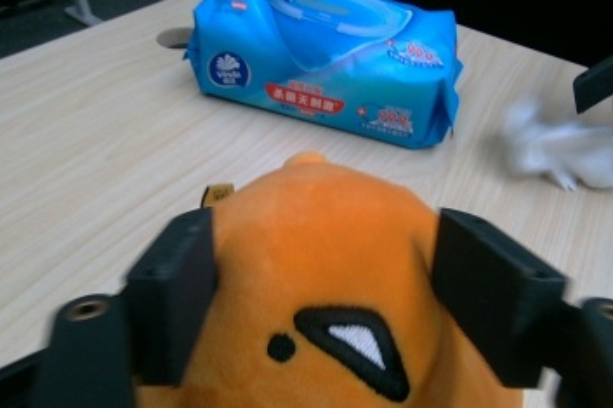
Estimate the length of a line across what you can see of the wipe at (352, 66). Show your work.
Actual size ≈ 19.6 cm
Endpoints: (190, 41), (454, 83)
Size in pixels = sqrt((454 - 190)^2 + (83 - 41)^2) = 267 px
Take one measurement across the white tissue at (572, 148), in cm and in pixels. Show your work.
Actual size ≈ 4.6 cm
Endpoints: (562, 187), (579, 123)
Size in pixels = sqrt((579 - 562)^2 + (187 - 123)^2) = 66 px
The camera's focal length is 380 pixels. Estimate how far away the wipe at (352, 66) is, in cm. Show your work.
Distance = focal length * actual size / size in pixels = 380 * 19.6 / 267 = 27.9 cm
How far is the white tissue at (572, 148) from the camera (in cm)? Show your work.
Distance = focal length * actual size / size in pixels = 380 * 4.6 / 66 = 26.5 cm
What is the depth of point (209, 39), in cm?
27.8
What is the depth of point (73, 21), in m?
1.861
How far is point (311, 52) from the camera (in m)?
0.263
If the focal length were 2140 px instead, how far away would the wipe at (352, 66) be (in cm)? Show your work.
Distance = focal length * actual size / size in pixels = 2140 * 19.6 / 267 = 157.1 cm
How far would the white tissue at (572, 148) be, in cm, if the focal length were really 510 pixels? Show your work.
Distance = focal length * actual size / size in pixels = 510 * 4.6 / 66 = 35.5 cm
